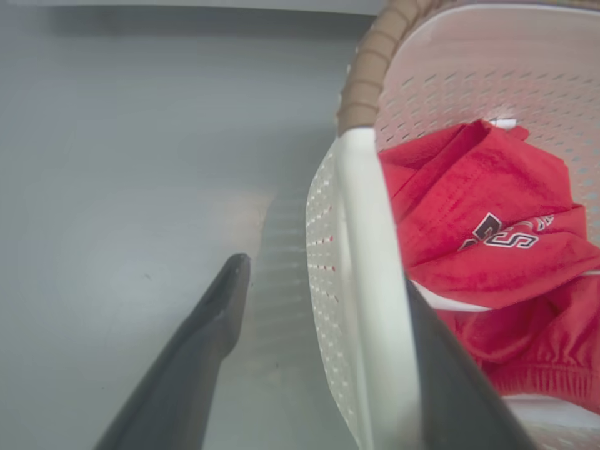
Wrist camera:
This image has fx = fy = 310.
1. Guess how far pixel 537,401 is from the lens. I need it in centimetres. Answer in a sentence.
Along the camera's viewing axis, pixel 537,401 is 16.1 cm out.
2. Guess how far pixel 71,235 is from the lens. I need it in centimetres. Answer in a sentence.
Along the camera's viewing axis, pixel 71,235 is 21.0 cm out.
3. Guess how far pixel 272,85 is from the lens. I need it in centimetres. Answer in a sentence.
Along the camera's viewing axis, pixel 272,85 is 25.0 cm out.
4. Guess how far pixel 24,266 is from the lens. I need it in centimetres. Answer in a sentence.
Along the camera's viewing axis, pixel 24,266 is 20.2 cm out.
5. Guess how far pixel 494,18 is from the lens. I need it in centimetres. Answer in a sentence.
Along the camera's viewing axis, pixel 494,18 is 13.2 cm out.
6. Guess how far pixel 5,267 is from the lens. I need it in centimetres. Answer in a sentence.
Along the camera's viewing axis, pixel 5,267 is 20.0 cm out.
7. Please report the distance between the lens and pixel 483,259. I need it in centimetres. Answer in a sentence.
Relative to the camera, pixel 483,259 sits at a depth of 16.7 cm.
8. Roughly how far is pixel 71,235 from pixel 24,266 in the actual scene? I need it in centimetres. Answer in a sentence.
The segment joining pixel 71,235 and pixel 24,266 has a length of 3.5 cm.
